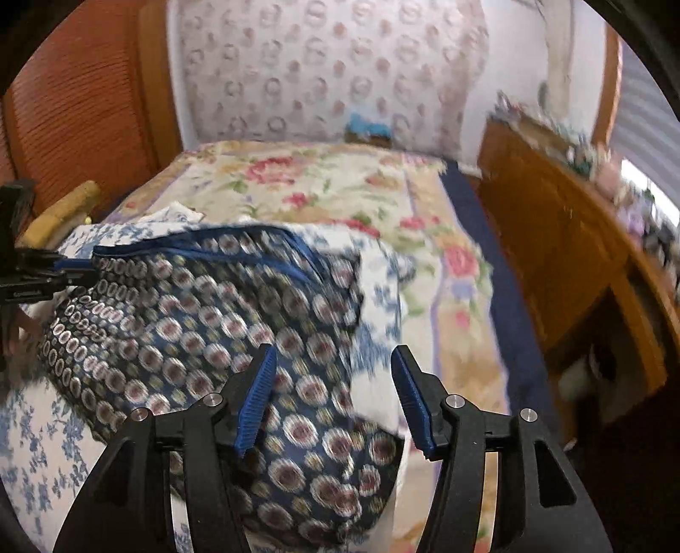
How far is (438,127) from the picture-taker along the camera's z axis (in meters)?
1.56

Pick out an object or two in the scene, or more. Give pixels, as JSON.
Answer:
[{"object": "shorts", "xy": [204, 323]}, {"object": "wooden headboard", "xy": [85, 98]}]

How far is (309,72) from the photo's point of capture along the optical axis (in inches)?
55.15

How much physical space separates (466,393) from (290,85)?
201.9 cm

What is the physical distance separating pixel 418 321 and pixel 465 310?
0.13 m

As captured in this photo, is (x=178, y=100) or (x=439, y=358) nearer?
(x=439, y=358)

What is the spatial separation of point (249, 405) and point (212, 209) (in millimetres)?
867

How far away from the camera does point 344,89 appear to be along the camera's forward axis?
1487 mm

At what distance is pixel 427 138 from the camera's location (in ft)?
5.38

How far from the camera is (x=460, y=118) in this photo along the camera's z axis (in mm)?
1475

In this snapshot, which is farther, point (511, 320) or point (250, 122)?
point (250, 122)

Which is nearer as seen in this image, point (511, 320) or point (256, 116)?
point (511, 320)

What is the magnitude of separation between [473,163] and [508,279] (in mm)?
1585

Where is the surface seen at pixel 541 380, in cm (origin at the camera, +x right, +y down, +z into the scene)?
(46.1, 21.9, 41.1)

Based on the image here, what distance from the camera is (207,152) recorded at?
1.13m

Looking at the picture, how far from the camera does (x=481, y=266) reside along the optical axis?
64.6 cm

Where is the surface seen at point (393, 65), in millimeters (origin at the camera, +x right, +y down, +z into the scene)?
(412, -1476, 1301)

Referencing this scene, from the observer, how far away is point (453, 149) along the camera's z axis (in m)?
1.67
